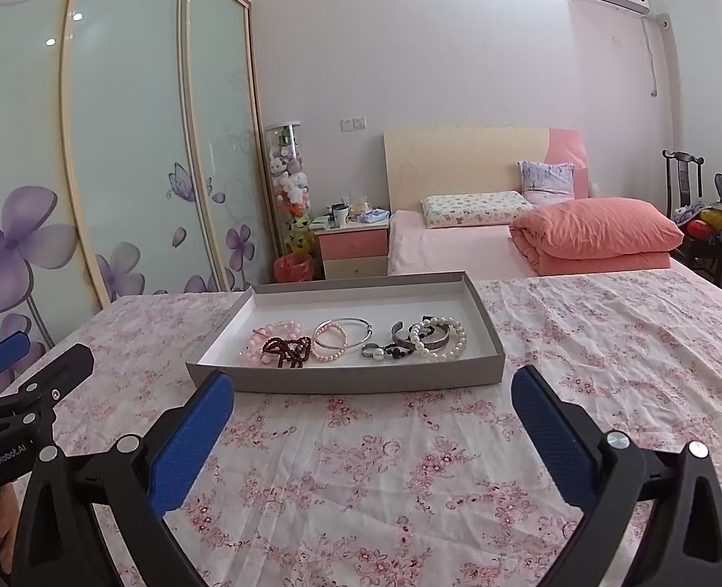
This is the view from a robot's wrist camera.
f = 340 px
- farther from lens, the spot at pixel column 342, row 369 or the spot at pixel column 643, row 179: The spot at pixel column 643, row 179
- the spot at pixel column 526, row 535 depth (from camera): 0.152 m
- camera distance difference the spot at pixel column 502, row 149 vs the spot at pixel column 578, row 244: 0.957 m
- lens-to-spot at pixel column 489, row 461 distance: 0.215 m
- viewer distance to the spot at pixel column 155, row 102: 1.097 m
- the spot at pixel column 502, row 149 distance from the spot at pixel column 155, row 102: 2.067 m
